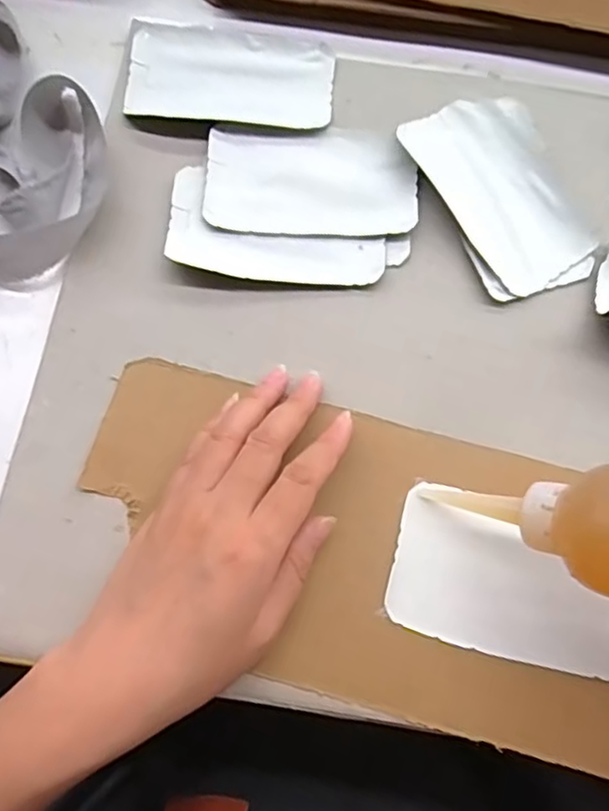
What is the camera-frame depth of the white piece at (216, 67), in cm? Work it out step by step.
Opposite edges: (127, 69), (333, 86)
Physical size across the view ≈ 12.1 cm
Apparent size = √((333 - 127)² + (86 - 69)²) = 207 px
Focal length ≈ 630 px
Depth = focal length × physical size / apparent size = 630 × 12.1 / 207 = 36.8 cm
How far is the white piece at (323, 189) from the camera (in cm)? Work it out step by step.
Opposite edges: (205, 182), (417, 187)
Physical size across the view ≈ 12.0 cm
Apparent size = √((417 - 205)² + (187 - 182)²) = 212 px
Depth = focal length × physical size / apparent size = 630 × 12.0 / 212 = 35.7 cm
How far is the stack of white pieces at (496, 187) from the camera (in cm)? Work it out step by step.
Opposite edges: (453, 101), (554, 288)
Physical size across the view ≈ 11.9 cm
Apparent size = √((554 - 453)² + (288 - 101)²) = 213 px
Depth = focal length × physical size / apparent size = 630 × 11.9 / 213 = 35.2 cm
